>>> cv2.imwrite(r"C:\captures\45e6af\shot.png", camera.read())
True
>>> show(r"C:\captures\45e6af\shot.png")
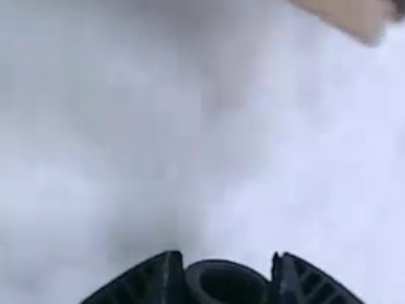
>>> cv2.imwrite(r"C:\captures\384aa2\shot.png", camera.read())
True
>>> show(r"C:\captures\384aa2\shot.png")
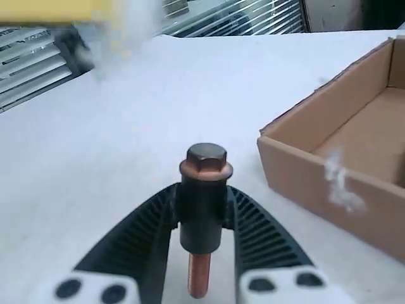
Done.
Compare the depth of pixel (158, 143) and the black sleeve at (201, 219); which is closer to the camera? the black sleeve at (201, 219)
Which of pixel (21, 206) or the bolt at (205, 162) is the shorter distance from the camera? the bolt at (205, 162)
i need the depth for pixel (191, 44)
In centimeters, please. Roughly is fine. 59 cm
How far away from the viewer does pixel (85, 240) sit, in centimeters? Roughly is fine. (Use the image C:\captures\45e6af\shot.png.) 15 cm
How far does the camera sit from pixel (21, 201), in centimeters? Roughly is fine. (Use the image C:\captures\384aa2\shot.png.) 25 cm
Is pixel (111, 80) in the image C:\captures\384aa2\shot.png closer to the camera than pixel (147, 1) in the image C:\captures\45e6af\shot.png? no
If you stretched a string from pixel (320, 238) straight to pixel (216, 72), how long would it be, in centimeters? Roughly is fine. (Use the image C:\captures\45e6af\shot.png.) 4 cm
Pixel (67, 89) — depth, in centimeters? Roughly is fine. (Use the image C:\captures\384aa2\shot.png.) 52 cm
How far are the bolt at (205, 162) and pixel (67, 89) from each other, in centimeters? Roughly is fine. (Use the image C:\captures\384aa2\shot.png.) 51 cm
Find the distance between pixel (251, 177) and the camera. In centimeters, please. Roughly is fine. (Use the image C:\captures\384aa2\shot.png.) 21 cm
